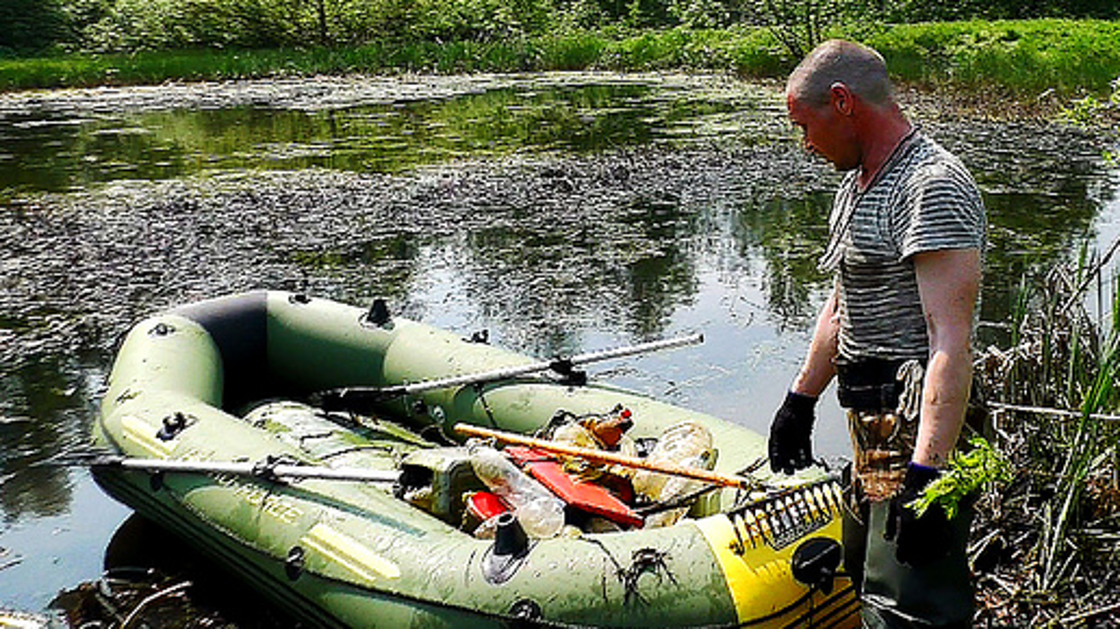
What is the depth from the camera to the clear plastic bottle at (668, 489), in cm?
368.4
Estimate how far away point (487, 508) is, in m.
3.523
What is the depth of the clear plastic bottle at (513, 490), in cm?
350.8
